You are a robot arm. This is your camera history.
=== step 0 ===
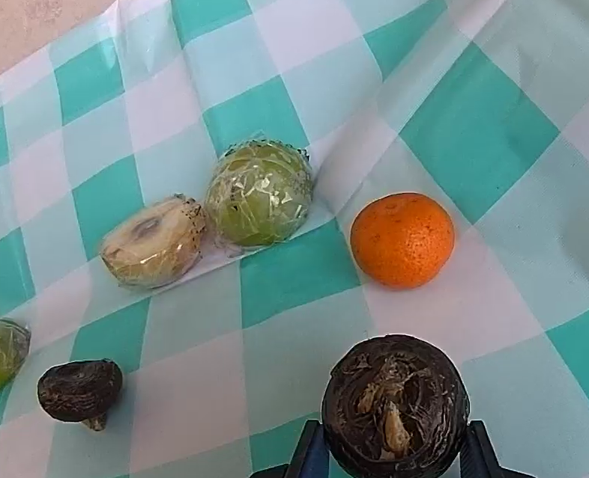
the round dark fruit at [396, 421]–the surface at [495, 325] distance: 7.5 centimetres
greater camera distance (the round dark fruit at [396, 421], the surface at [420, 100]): The surface at [420, 100]
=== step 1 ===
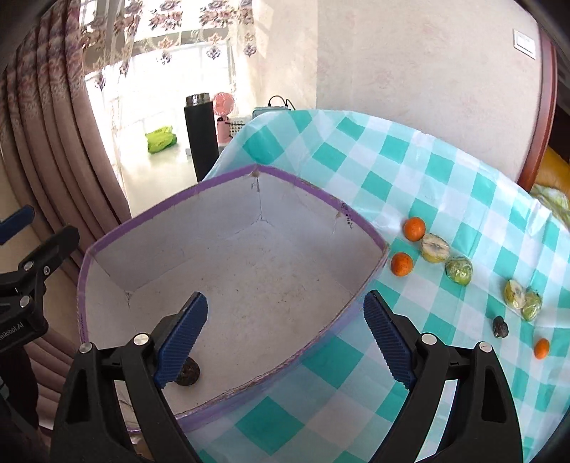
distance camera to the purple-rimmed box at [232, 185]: 33.0 centimetres
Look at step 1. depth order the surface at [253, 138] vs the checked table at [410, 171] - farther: The checked table at [410, 171]
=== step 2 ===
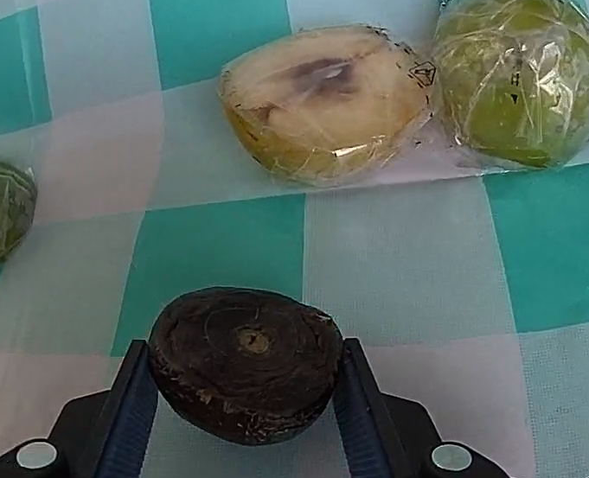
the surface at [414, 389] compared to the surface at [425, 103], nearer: The surface at [414, 389]
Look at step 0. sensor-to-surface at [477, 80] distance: 16.5 centimetres
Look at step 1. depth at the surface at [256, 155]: 35.2 centimetres
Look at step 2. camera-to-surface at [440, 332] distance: 13.4 centimetres
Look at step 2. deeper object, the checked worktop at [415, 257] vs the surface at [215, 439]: The checked worktop at [415, 257]
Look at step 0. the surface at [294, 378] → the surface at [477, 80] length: 13.7 centimetres
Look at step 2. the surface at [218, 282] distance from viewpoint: 15.7 centimetres
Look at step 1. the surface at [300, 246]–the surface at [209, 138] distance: 30.7 centimetres
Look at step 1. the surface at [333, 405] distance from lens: 19.1 centimetres
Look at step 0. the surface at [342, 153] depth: 24.2 centimetres
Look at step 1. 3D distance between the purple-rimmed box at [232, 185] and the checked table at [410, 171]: 36.3 centimetres
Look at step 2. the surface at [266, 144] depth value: 14.9 centimetres
